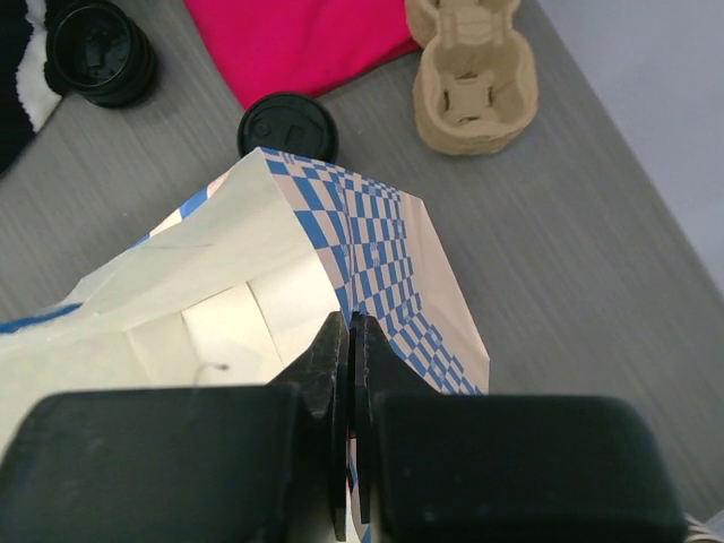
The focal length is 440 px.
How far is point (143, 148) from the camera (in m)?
0.469
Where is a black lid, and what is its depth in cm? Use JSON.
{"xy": [290, 123], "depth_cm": 37.8}
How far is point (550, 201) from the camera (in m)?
0.504
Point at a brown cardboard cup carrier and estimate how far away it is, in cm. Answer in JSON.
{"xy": [476, 84], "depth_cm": 44.7}
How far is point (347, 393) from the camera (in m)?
0.085
